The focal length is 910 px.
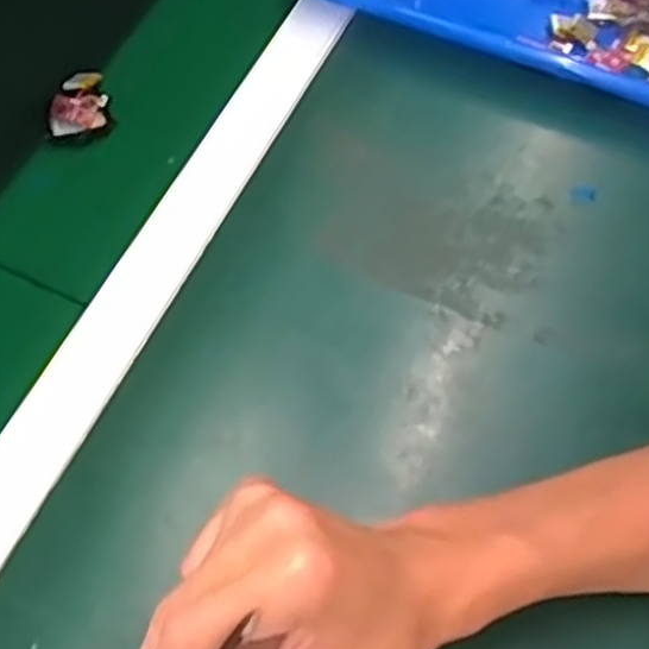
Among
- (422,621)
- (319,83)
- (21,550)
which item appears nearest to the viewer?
(422,621)

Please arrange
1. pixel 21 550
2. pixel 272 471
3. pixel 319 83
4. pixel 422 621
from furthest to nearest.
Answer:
pixel 319 83
pixel 272 471
pixel 21 550
pixel 422 621

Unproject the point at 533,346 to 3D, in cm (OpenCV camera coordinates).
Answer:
(11.3, 1.1, 51.3)

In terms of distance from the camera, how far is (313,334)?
514 millimetres

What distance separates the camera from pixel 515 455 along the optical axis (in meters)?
0.489

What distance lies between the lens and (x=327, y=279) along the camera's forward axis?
20.33 inches

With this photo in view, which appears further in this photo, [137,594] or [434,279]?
[434,279]

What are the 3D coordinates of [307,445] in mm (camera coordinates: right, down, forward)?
(-11, 66, 511)

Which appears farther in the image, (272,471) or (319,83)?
(319,83)

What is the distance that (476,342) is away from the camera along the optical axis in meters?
0.514

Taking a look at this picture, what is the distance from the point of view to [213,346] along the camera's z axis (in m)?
0.504

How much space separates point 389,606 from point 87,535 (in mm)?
184

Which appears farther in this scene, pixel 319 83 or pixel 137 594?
pixel 319 83

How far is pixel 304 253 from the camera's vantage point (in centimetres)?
51.6

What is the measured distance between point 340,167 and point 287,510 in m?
0.262

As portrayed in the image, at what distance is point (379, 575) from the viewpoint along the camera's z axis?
348 mm

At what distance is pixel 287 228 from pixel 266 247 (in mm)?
16

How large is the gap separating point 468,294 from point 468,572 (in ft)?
0.624

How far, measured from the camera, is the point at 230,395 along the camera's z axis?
504mm

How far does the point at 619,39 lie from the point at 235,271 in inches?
12.47

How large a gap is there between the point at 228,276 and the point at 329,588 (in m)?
0.221

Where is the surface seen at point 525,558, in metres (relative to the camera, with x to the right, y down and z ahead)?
(0.081, 0.094, 0.386)

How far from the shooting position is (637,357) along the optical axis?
19.96 inches
